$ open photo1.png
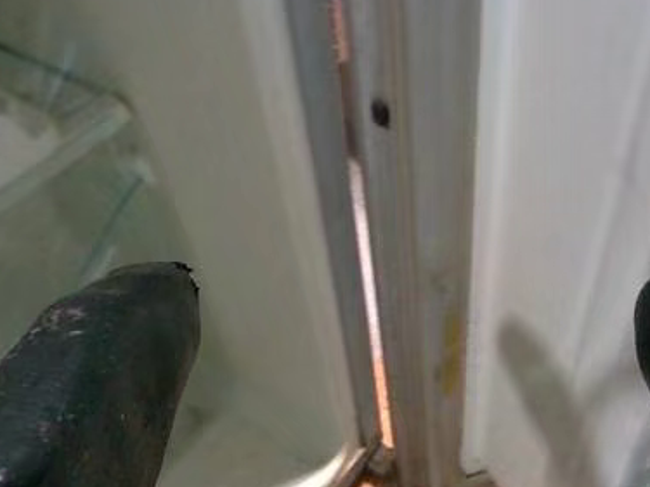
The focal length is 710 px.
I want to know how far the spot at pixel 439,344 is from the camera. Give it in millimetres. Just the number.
285
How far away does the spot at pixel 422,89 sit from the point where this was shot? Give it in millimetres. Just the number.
198
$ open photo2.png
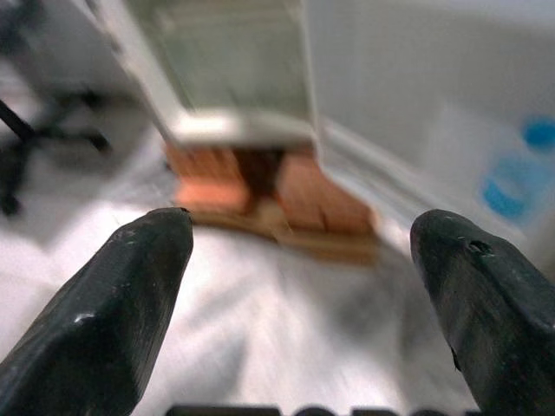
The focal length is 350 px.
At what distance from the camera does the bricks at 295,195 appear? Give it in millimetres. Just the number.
753
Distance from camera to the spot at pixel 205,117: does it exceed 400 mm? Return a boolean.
True
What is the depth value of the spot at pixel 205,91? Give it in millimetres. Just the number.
814
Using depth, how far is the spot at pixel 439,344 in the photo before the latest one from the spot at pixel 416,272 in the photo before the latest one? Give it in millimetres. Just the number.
43
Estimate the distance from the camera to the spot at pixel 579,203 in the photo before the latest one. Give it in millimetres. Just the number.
176
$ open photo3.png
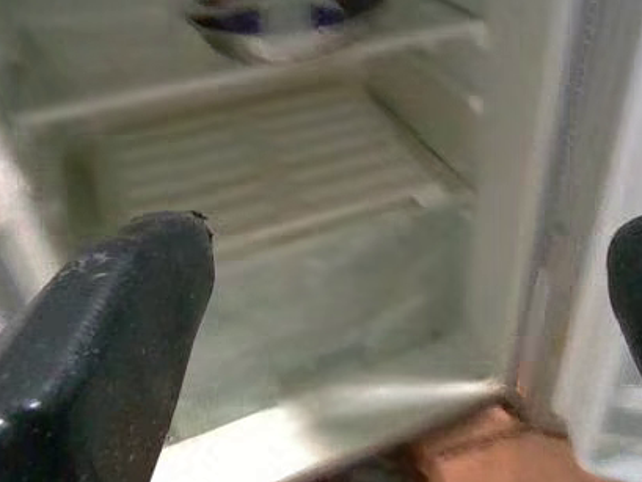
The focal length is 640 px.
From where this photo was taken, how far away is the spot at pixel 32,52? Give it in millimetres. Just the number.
481
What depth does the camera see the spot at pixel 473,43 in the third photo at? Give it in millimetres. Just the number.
555
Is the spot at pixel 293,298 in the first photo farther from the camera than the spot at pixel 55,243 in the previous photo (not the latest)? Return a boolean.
False
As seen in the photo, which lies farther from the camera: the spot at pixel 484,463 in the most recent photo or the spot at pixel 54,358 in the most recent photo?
spot at pixel 484,463 in the most recent photo
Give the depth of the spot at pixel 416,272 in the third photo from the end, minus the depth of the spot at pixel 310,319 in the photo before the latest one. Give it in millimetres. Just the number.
-510
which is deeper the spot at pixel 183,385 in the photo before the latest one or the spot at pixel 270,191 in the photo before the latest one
spot at pixel 270,191 in the photo before the latest one
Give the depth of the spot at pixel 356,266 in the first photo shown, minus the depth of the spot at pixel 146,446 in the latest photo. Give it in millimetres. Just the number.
191
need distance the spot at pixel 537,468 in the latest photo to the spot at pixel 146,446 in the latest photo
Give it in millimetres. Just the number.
723
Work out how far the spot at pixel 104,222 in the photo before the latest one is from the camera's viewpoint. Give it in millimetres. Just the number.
1027
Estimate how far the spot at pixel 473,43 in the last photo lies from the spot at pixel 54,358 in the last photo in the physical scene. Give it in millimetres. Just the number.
552
